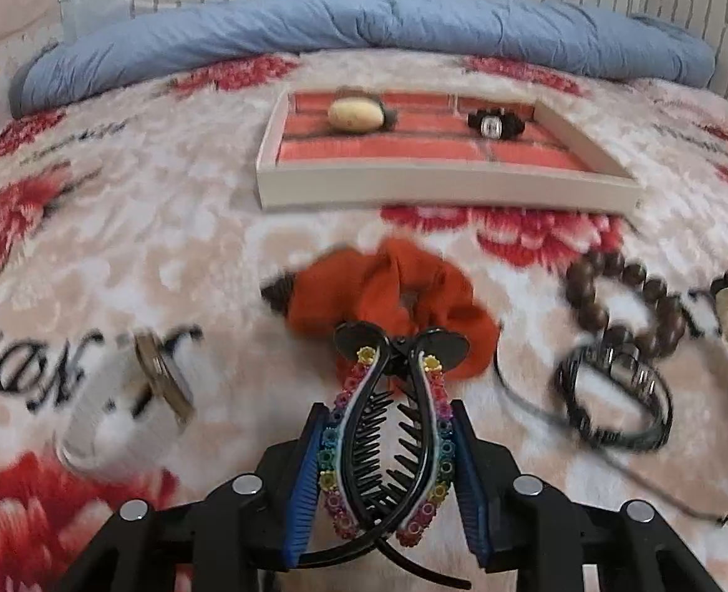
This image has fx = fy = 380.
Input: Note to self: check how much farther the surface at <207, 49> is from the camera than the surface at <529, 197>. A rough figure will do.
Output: 38cm
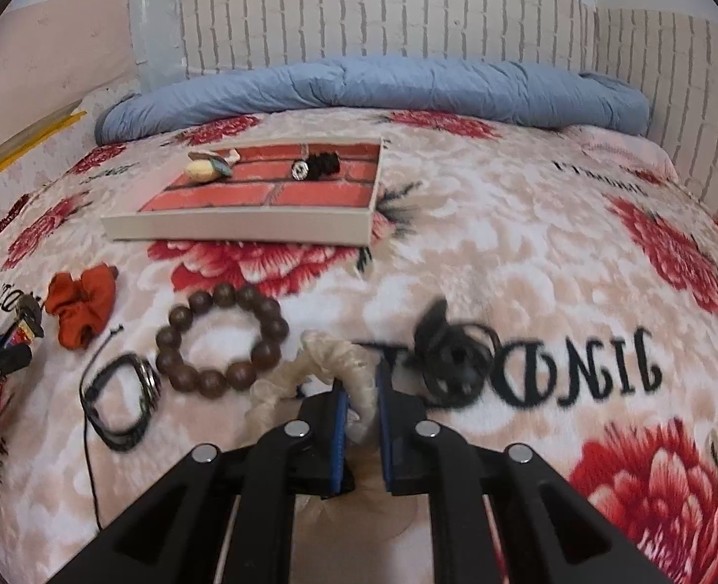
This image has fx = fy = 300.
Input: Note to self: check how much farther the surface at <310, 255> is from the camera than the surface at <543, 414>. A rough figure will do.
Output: 12cm
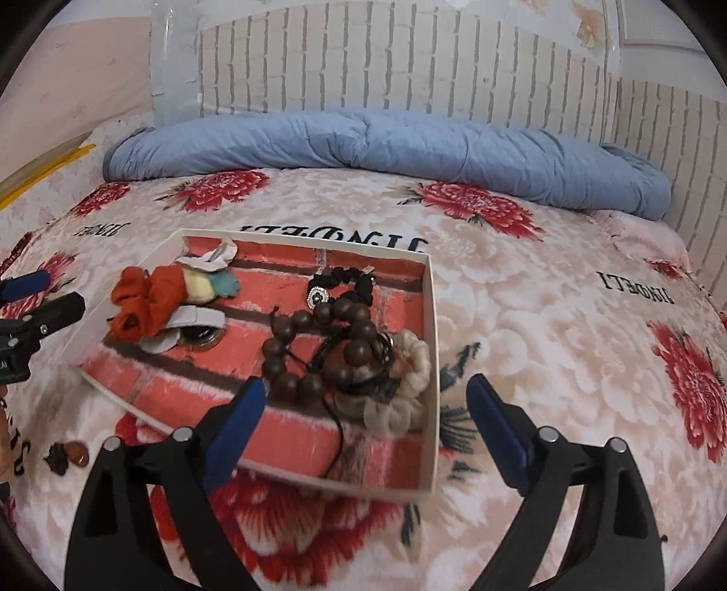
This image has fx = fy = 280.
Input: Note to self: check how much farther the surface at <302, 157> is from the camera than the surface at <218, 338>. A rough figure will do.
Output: 41cm
